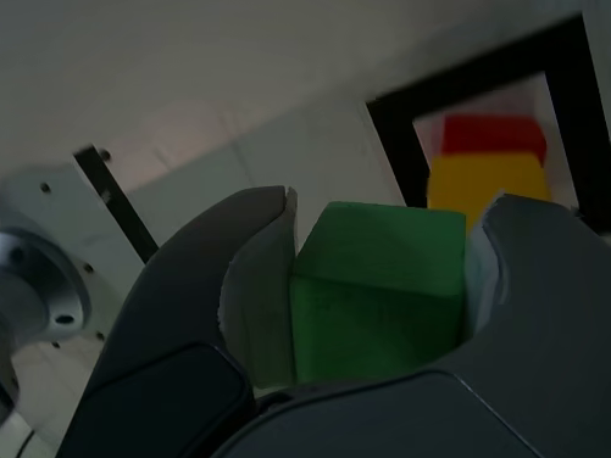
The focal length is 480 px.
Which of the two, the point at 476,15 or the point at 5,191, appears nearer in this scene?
the point at 476,15

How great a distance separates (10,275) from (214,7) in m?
0.253

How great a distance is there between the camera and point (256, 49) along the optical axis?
0.245 m

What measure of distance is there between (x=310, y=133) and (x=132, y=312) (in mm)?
194

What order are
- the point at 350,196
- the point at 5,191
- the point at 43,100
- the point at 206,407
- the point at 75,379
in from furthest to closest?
the point at 75,379 > the point at 5,191 > the point at 43,100 > the point at 350,196 > the point at 206,407

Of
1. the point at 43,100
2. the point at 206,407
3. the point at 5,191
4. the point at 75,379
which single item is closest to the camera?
the point at 206,407

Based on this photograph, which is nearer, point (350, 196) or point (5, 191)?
point (350, 196)

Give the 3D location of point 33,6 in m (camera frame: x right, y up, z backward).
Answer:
(-0.156, 0.127, -0.268)

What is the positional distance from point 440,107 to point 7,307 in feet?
1.053

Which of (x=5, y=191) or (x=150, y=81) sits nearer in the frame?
(x=150, y=81)

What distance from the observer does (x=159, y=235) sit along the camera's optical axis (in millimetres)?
323

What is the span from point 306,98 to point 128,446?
8.43 inches

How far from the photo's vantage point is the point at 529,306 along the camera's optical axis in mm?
71

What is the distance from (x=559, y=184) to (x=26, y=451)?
605 millimetres

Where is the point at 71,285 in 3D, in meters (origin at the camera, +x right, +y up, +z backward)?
(-0.181, -0.044, -0.360)

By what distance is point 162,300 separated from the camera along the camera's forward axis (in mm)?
80

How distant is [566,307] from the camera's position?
7.0cm

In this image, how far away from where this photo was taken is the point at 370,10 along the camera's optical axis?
0.222 metres

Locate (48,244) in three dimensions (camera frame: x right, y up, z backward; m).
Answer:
(-0.196, -0.012, -0.356)

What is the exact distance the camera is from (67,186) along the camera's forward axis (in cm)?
32.6

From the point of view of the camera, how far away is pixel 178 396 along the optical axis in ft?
0.214

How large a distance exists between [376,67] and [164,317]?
190 millimetres

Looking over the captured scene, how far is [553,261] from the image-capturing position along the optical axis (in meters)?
0.078
